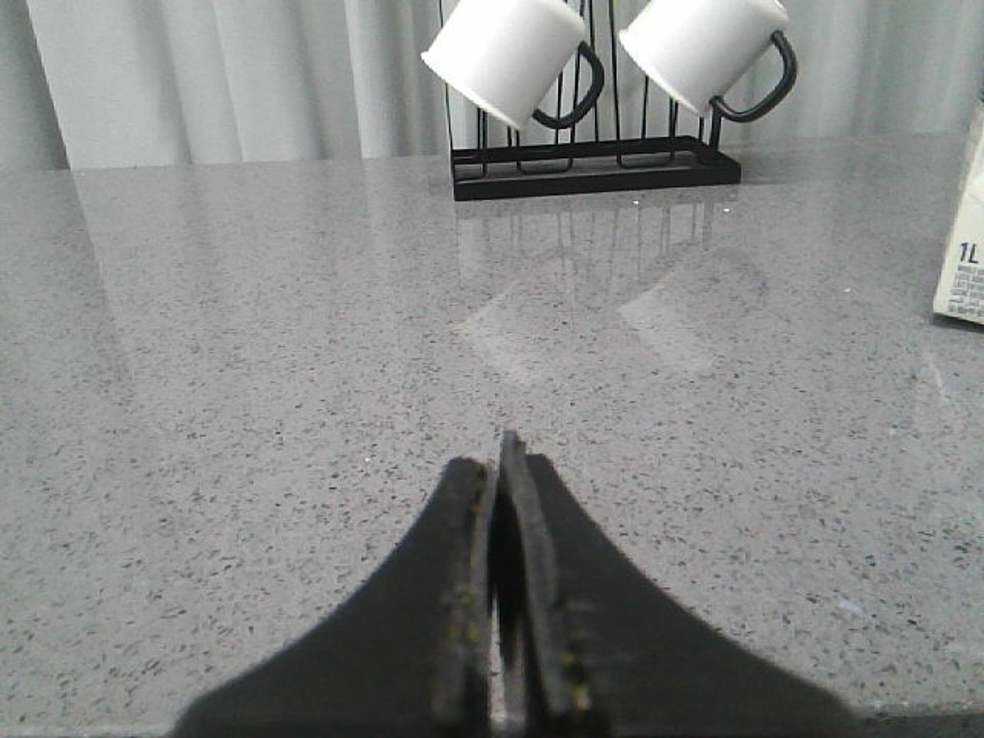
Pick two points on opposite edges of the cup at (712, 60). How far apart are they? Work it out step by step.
Real size ≈ 10.9 cm
Opposite edges: (634, 60), (795, 60)
Size in the image = 795 − 634 = 161 px
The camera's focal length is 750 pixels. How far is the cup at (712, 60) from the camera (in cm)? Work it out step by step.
Depth = focal length × real size / size in the image = 750 × 10.9 / 161 = 50.8 cm
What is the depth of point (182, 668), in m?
0.191
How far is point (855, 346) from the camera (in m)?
0.330
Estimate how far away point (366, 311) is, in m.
0.395
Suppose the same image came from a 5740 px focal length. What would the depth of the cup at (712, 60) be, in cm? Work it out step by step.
Depth = focal length × real size / size in the image = 5740 × 10.9 / 161 = 388.6 cm
